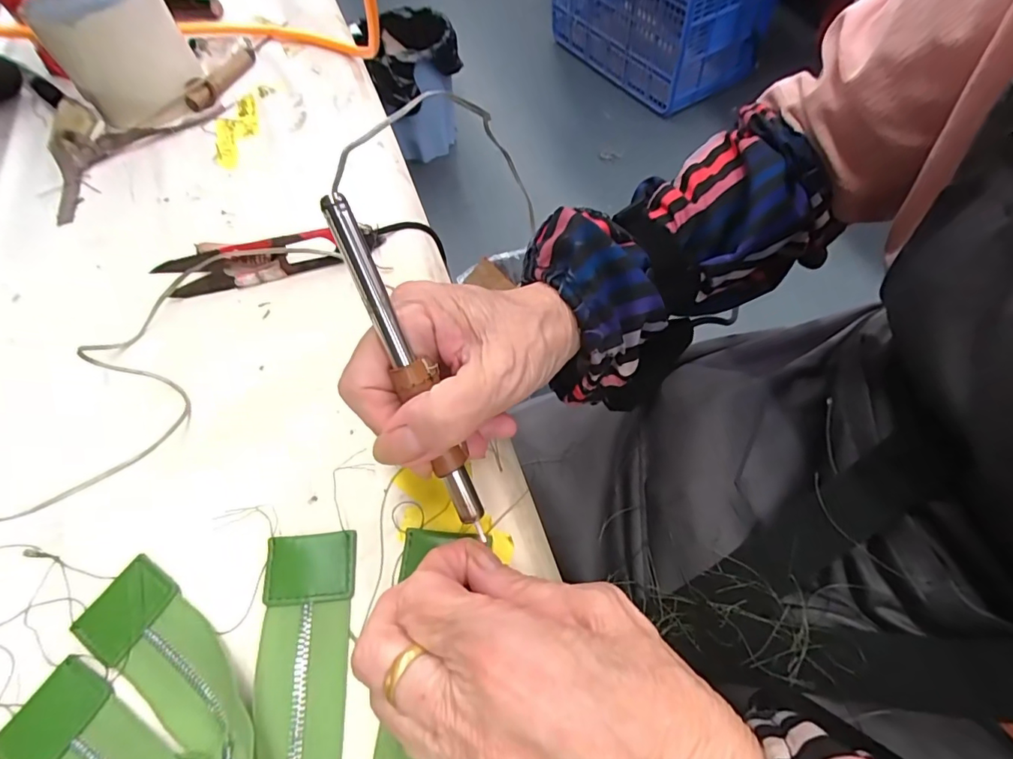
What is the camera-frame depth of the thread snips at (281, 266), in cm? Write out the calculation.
Edges: (150, 272), (377, 231)
True size parallel to the image plane ≈ 12.7 cm
Apparent size = √((377 - 150)² + (272 - 231)²) = 231 px
Focal length ≈ 510 px
Distance = focal length × true size / apparent size = 510 × 12.7 / 231 = 28.0 cm
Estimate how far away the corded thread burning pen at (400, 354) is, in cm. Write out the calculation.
Edges: (340, 193), (484, 542)
True size parallel to the image plane ≈ 13.5 cm
Apparent size = √((484 - 340)² + (542 - 193)²) = 378 px
Distance = focal length × true size / apparent size = 510 × 13.5 / 378 = 18.2 cm
